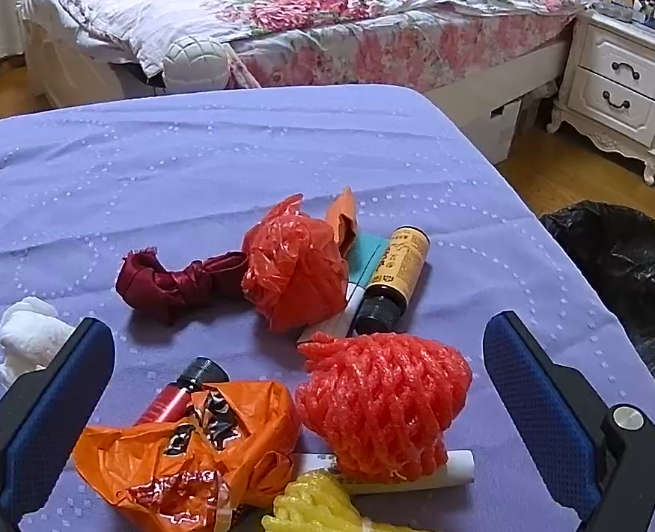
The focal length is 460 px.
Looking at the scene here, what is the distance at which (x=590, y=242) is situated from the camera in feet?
1.464

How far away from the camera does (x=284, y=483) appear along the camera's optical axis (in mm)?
147

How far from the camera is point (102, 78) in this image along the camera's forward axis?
2.742ft

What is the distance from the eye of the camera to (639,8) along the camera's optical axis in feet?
4.495

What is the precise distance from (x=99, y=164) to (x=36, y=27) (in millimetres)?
1716

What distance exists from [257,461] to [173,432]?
37 mm

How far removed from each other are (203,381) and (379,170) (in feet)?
0.698

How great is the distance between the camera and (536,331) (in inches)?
9.04

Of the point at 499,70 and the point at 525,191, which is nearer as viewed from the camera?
the point at 499,70

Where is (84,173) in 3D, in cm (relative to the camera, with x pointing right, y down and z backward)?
(-18.7, -6.6, -31.4)

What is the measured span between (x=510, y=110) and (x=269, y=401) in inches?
59.04

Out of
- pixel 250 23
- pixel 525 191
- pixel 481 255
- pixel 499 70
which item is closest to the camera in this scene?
pixel 481 255

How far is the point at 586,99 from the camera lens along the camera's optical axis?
1546 mm

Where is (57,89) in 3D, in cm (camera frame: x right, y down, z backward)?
(-105.1, -65.5, -146.3)

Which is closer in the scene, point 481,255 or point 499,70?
point 481,255

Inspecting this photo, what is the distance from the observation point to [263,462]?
0.444 ft

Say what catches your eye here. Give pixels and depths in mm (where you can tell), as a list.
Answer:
- dark red cloth (176, 284): 223 mm
- white tissue (30, 340): 169 mm
- red foam net (382, 400)
- crumpled red bag (296, 269): 201 mm
- orange plastic bag (191, 456): 136 mm
- brown bottle (393, 284): 227 mm

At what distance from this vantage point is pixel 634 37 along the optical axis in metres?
1.270
